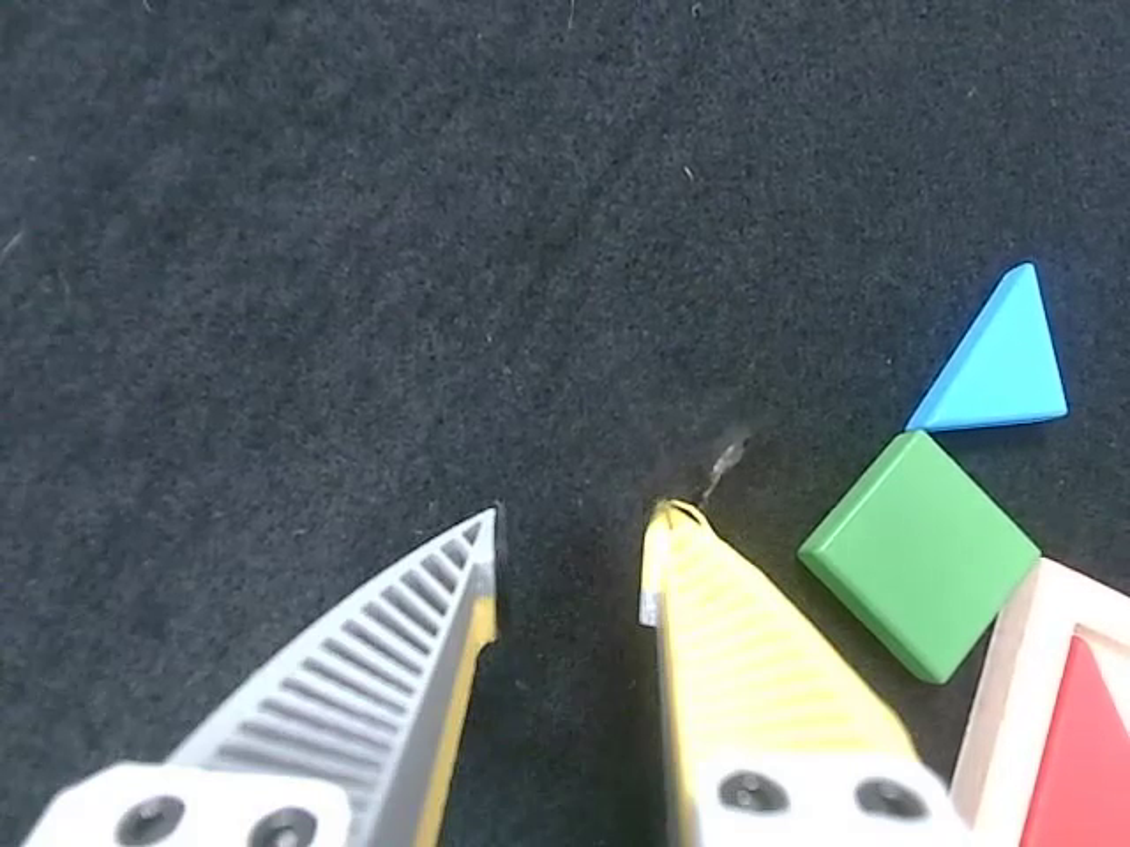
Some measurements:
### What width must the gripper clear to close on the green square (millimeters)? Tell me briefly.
35 millimeters

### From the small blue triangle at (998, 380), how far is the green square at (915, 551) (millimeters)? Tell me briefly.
About 40 millimeters, straight-line.

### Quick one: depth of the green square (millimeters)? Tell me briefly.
151 millimeters or so.

